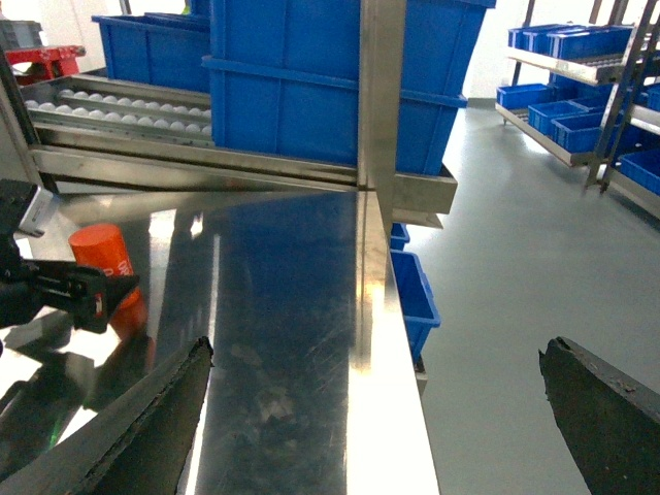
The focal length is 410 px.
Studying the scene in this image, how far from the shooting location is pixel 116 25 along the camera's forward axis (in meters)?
1.092

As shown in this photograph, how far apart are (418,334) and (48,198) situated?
887mm

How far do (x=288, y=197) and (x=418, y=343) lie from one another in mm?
572

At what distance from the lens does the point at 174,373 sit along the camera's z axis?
3.34 inches

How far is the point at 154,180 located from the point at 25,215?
0.436m

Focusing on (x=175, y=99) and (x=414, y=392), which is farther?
(x=175, y=99)

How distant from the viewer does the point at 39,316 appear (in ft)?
1.429

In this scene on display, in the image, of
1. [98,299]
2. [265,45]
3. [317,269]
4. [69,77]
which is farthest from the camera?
[69,77]

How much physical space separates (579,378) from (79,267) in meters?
0.411

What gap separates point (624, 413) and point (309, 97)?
75.8cm

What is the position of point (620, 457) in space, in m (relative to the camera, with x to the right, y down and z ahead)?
(0.052, 0.037, 0.075)

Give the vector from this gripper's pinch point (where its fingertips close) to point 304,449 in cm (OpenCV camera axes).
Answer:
(-3.4, 12.0, 20.3)

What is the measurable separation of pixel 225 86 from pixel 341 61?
0.217 meters

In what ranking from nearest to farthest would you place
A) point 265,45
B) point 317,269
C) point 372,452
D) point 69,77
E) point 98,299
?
point 372,452 < point 98,299 < point 317,269 < point 265,45 < point 69,77

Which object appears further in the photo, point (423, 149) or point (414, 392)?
point (423, 149)

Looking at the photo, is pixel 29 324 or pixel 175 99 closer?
pixel 29 324

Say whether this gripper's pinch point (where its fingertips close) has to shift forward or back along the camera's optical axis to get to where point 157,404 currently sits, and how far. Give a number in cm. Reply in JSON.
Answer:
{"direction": "back", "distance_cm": 2.3}

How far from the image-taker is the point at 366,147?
708mm

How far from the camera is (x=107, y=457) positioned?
6.6cm

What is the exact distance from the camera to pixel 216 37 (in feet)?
2.337

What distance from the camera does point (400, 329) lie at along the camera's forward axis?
42.4 cm

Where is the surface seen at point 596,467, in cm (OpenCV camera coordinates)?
(5.2, 4.2, 8.2)

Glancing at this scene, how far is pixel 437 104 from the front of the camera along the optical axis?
29.69 inches

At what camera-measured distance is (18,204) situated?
34.1 cm

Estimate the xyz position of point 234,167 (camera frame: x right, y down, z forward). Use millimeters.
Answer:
(-196, -167, 778)

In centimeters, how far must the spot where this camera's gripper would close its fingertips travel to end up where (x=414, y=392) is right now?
27.2

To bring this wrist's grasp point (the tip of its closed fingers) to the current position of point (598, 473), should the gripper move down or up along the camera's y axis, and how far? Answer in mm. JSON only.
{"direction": "down", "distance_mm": 20}
